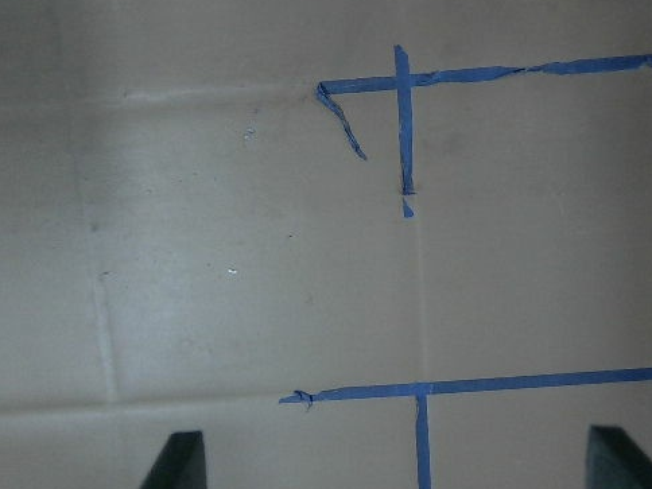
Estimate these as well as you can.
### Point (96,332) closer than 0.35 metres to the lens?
no

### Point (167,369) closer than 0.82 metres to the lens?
yes

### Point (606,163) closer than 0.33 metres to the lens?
no

